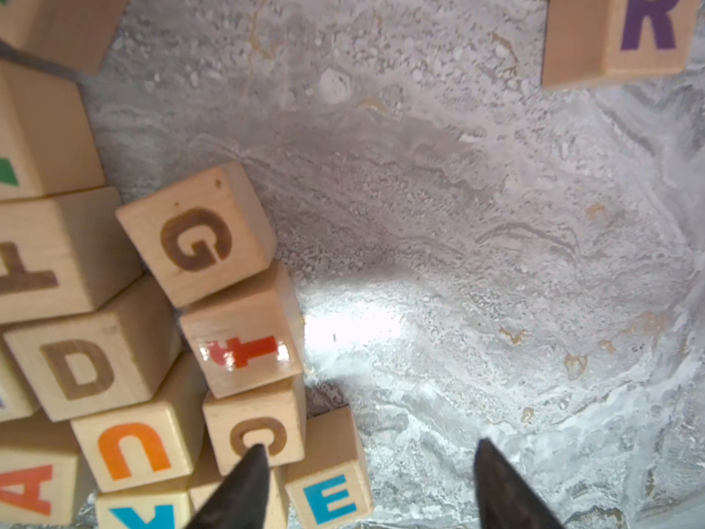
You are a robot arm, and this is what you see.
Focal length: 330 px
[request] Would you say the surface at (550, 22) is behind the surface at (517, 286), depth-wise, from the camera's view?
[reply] No.
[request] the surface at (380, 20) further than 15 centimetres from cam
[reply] No.
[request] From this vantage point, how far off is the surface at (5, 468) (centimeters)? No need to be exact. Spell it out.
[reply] Eleven centimetres.
